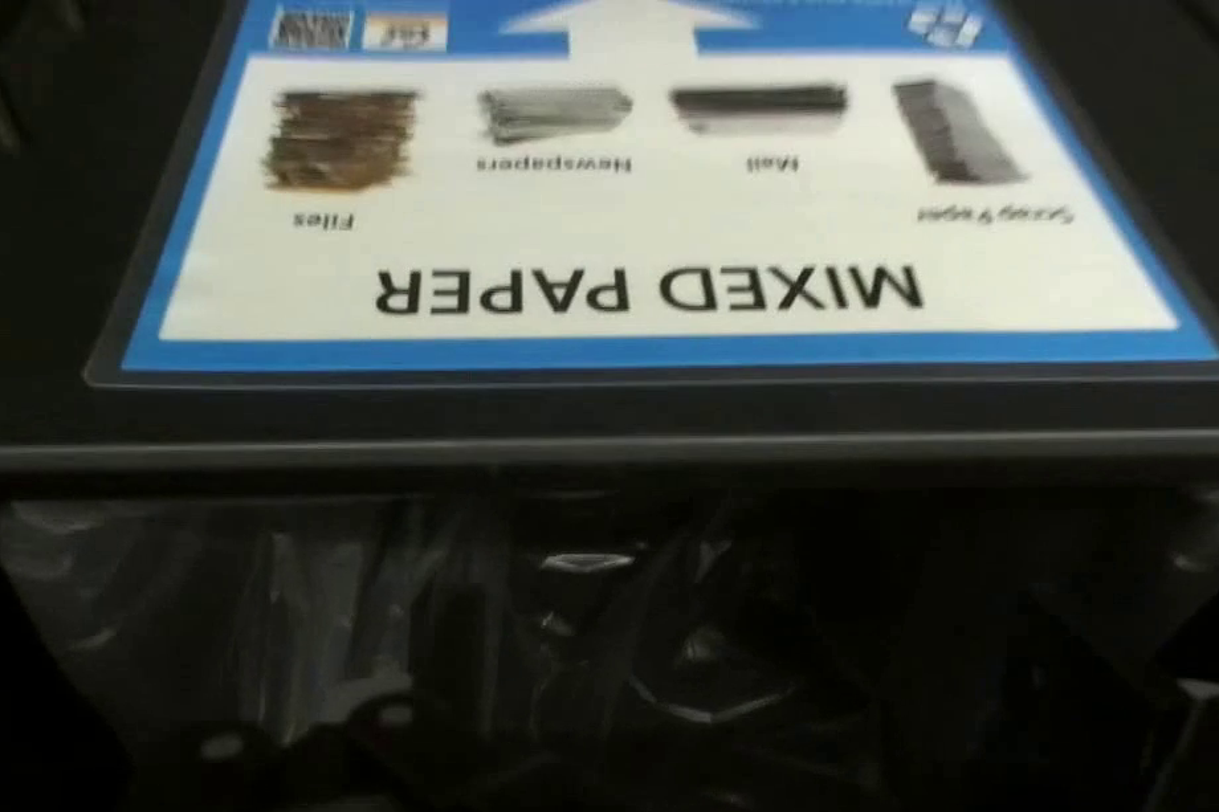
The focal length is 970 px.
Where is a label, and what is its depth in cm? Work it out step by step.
Position in the image: (594, 183)
Opposite edges: (184, 187), (1112, 187)
Apparent span = 1112 - 184 = 928 px
Actual span ~ 28.3 cm
Distance = focal length * actual span / apparent span = 970 * 28.3 / 928 = 29.6 cm
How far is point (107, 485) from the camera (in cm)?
23.4
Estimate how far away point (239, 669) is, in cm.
43.9
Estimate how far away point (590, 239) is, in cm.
27.9
